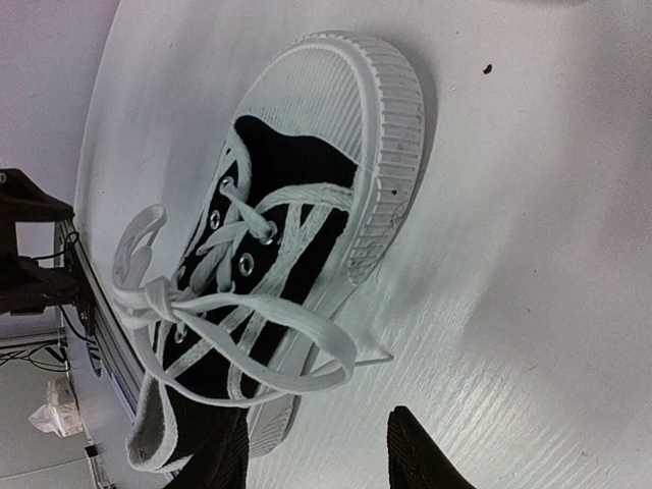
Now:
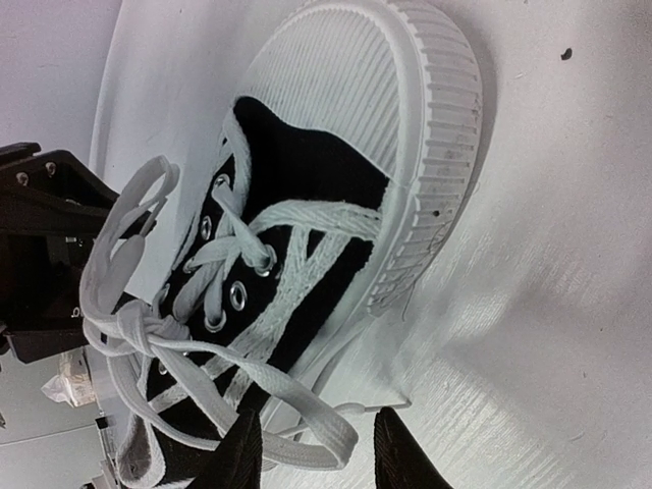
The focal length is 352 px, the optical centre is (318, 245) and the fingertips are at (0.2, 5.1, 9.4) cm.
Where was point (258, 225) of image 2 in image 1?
[261, 208]
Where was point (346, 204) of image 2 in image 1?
[328, 184]
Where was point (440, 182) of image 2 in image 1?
[395, 168]
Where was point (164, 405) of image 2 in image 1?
[180, 370]
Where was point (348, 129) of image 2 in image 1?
[327, 133]
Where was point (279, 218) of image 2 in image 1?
[278, 200]
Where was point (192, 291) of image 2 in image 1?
[206, 267]
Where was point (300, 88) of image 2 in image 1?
[290, 106]
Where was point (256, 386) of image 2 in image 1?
[269, 325]
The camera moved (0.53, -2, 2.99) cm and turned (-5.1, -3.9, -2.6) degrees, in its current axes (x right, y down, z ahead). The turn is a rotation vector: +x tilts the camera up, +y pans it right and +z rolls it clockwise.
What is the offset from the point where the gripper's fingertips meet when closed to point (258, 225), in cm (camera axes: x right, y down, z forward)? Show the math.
Same point in image 1: (261, 208)
Lens distortion: small
Corrected for the turn = (261, 208) rotated by (5.1, 3.9, 2.6) degrees = (287, 174)
Parallax in y = 174 - 225 = -51 px
Pixels from centre = 174 - 245 = -71 px
Depth = (focal length * move down - pixels from centre * move ahead) / parallax = (352 * (-2) - (-71) * 2.99) / (-51) = (-704 - (-212.29)) / (-51) = -491.71 / (-51) = 9.6 cm
Right of the camera = (x - centre x) * depth / focal length = (258 - 318) * 9.6 / 352 = -1.6 cm
Down from the camera = (y - centre y) * depth / focal length = (225 - 245) * 9.6 / 352 = -0.5 cm
Offset = (right, down, depth) - fingertips = (-1.6, -0.5, 9.6) - (0.2, 5.1, 9.4) = (-1.8, -5.6, 0.2) cm
Would closing now pinch that exact spot? no
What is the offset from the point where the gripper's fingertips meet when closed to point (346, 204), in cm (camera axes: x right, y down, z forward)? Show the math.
Same point in image 1: (328, 184)
Lens distortion: small
Corrected for the turn = (328, 184) rotated by (5.1, 3.9, 2.6) degrees = (356, 152)
Parallax in y = 152 - 204 = -52 px
Pixels from centre = 152 - 245 = -93 px
Depth = (focal length * move down - pixels from centre * move ahead) / parallax = (352 * (-2) - (-93) * 2.99) / (-52) = (-704 - (-278.07)) / (-52) = -425.93 / (-52) = 8.2 cm
Right of the camera = (x - centre x) * depth / focal length = (346 - 318) * 8.2 / 352 = 0.7 cm
Down from the camera = (y - centre y) * depth / focal length = (204 - 245) * 8.2 / 352 = -1.0 cm
Offset = (right, down, depth) - fingertips = (0.7, -1.0, 8.2) - (0.2, 5.1, 9.4) = (0.5, -6.1, -1.2) cm
Would closing now pinch that exact spot? no
